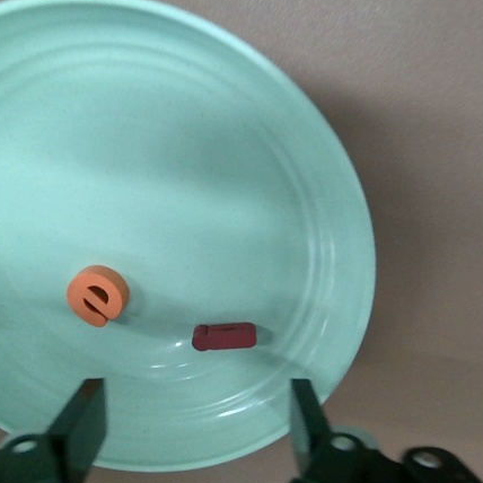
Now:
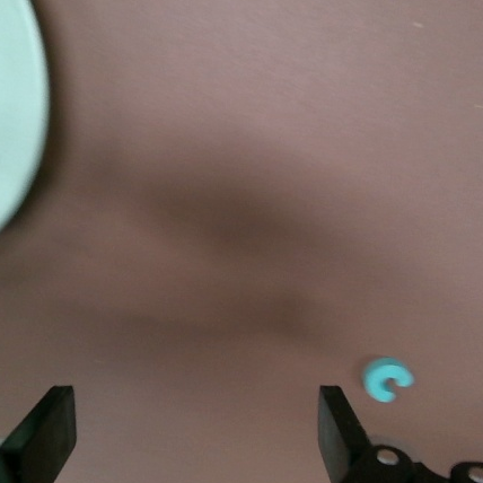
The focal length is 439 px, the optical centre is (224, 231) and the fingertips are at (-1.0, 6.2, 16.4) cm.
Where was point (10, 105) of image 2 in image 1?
[294, 259]
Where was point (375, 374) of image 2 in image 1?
out of view
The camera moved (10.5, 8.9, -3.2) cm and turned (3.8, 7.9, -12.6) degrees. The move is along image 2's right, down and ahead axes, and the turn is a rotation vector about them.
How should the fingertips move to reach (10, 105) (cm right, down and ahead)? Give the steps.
Same point in image 1: (294, 259)
Lens distortion: small
With the camera's turn undone = (294, 259) rotated by (-3.8, -7.9, 12.6) degrees = (223, 296)
Parallax in x = 223 - 10 = 213 px
Pixels from centre = 223 - 224 = -1 px
Depth = (focal length × move right - pixels from centre × move ahead) / parallax = (439 × 10.5 - (-1) × (-3.2)) / 213 = (4609.5 - 3.2) / 213 = 4606.3 / 213 = 21.6 cm
Right of the camera = (x - centre x) × depth / focal length = (10 - 224) × 21.6 / 439 = -10.5 cm
Down from the camera = (y - centre y) × depth / focal length = (105 - 231) × 21.6 / 439 = -6.2 cm
Offset = (right, down, depth) - fingertips = (-10.5, -6.2, 21.6) - (-1.0, 6.2, 16.4) = (-9.5, -12.4, 5.2) cm
Would the fingertips close on that exact spot? no
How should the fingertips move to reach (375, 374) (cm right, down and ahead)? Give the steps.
Same point in image 1: out of view, so can't triangulate
Depth by eye ≈ 24.7 cm
Right of the camera = (x - centre x) × depth / focal length = (375 - 224) × 24.7 / 439 = 8.5 cm
Down from the camera = (y - centre y) × depth / focal length = (374 - 231) × 24.7 / 439 = 8.0 cm
Offset = (right, down, depth) - fingertips = (8.5, 8.0, 24.7) - (-1.0, 6.2, 16.4) = (9.5, 1.8, 8.3) cm
Would the fingertips close on that exact spot? no
